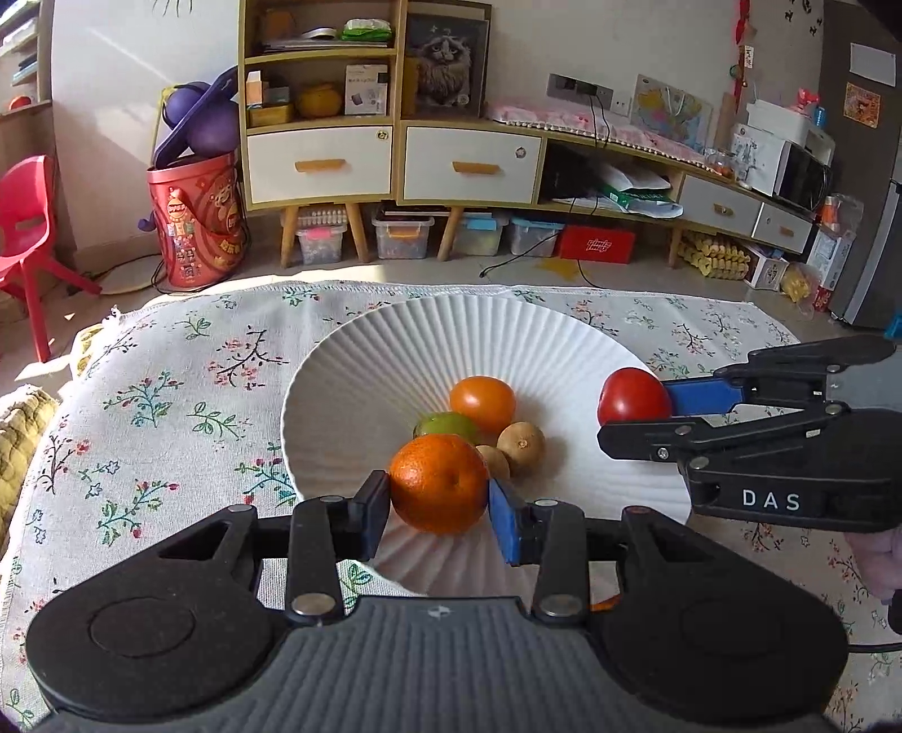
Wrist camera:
Which side border of the image, right or left, has less space between it and the red bucket seen at (195, 202)?
A: left
B: right
A
Reading the scene right to left like a line of text, which comes first, the orange tomato seen at (486, 400) or the red tomato seen at (634, 393)?
A: the orange tomato
B: the red tomato
B
After a horizontal flip of the picture, would the orange tomato seen at (486, 400) sit further to the left or right than the red tomato seen at (634, 393)?
A: right
B: left
A
To move the red bucket seen at (195, 202) to the centre of the picture, should it be slid right or left?
A: right
B: left
A
